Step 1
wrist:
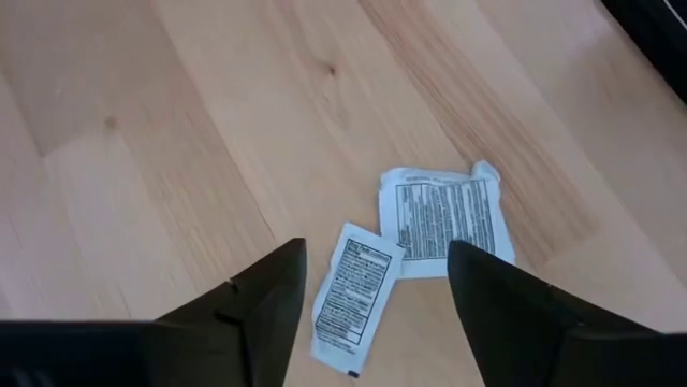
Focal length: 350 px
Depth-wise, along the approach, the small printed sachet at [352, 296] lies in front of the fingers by 0.034 m.
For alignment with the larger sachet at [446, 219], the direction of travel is right.
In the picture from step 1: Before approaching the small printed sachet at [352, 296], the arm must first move 0.008 m to the left and 0.039 m down.
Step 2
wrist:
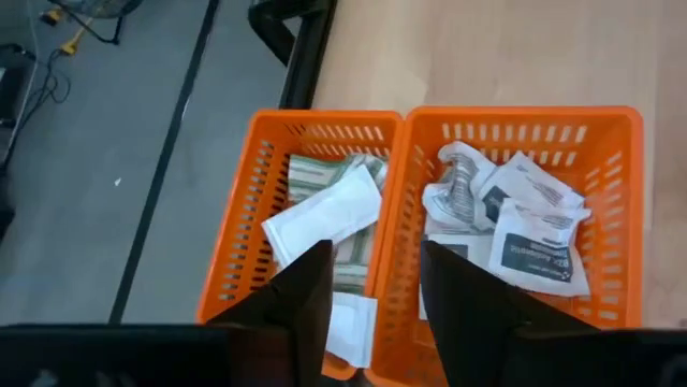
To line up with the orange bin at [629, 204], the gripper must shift right.
